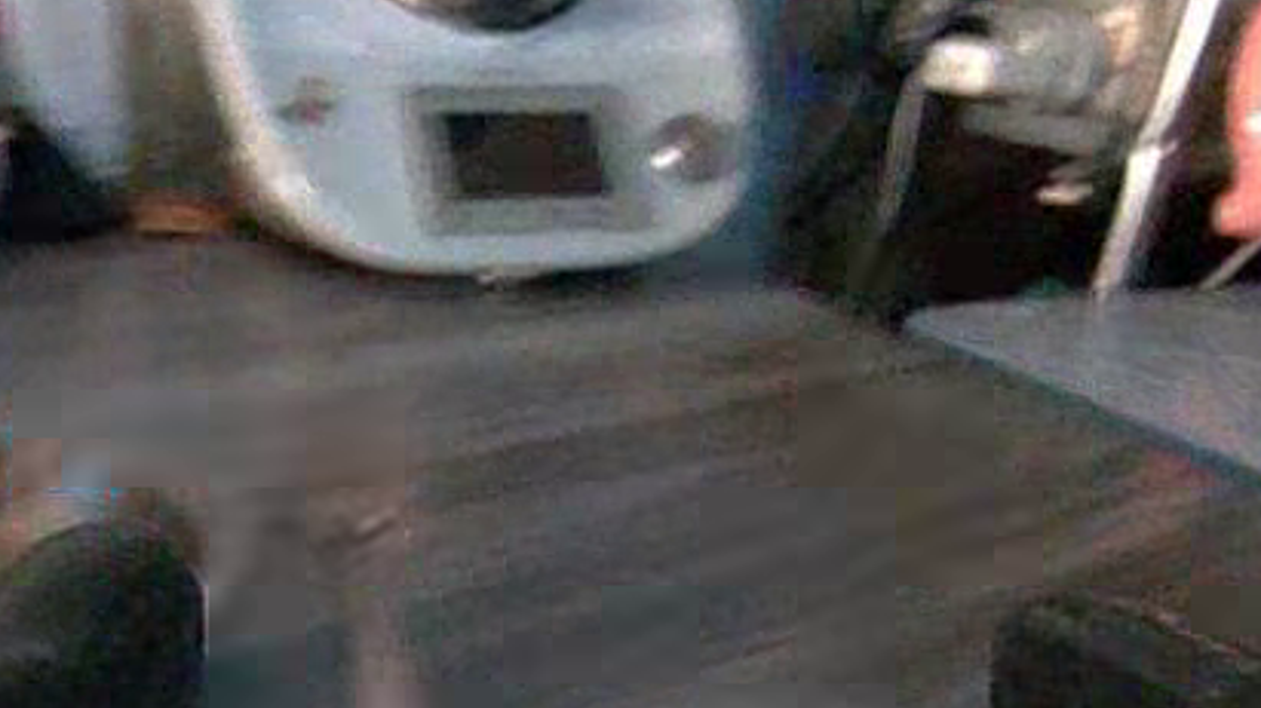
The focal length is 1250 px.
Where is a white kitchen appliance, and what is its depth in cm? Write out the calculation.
Position in the image: (470, 59)
Edges: (197, 41), (750, 41)
Apparent size = 750 - 197 = 553 px
True size ~ 29.5 cm
Distance from the camera = focal length * true size / apparent size = 1250 * 29.5 / 553 = 66.7 cm
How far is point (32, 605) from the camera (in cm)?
8.2
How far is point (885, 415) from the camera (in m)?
0.48
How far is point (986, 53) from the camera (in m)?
0.76
